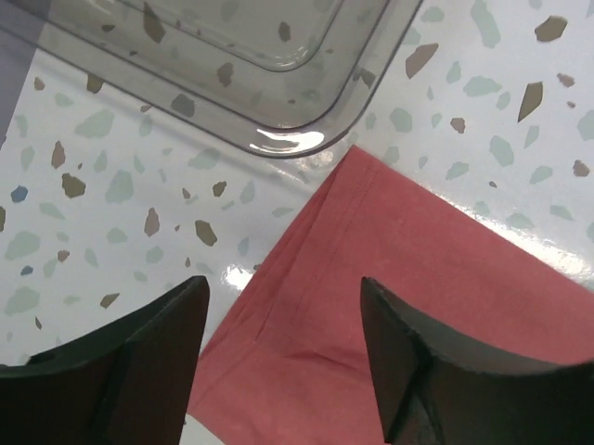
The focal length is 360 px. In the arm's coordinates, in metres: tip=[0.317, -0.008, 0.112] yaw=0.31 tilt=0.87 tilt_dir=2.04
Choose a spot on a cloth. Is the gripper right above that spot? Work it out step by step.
Cloth: pixel (283, 377)
Going straight down, the gripper lands at: (314, 263)
Gap right in the picture ≈ -0.021 m
Gap up in the picture ≈ -0.079 m
Picture right, in the arm's axes = (cos(yaw), sin(yaw)) = (cos(0.31), sin(0.31)) = (0.952, 0.305)
Picture up, in the arm's axes = (-sin(yaw), cos(yaw)) = (-0.305, 0.952)
Move = gap right × picture right + gap up × picture up = -0.021 × (0.952, 0.305) + (-0.079) × (-0.305, 0.952) = (0.004, -0.082) m
Goal = tip + move = (0.317, -0.008) + (0.004, -0.082) = (0.321, -0.090) m
Distance to move = √(0.004² + (-0.082)²) = 0.082 m
Lined up (within 0.02 m)? 0.082 ≥ 0.02, so no
